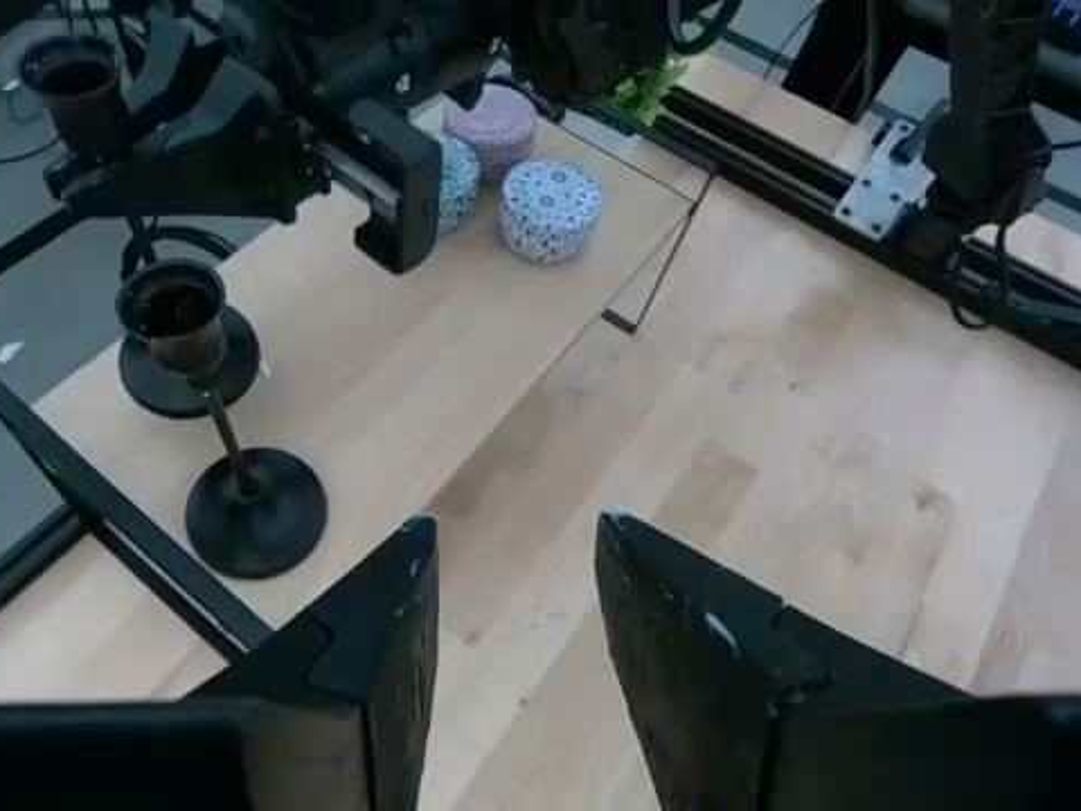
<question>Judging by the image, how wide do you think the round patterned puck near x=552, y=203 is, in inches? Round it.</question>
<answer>2 in</answer>
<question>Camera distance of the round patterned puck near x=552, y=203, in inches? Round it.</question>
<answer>17 in</answer>
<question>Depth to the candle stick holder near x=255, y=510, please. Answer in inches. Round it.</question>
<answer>14 in</answer>
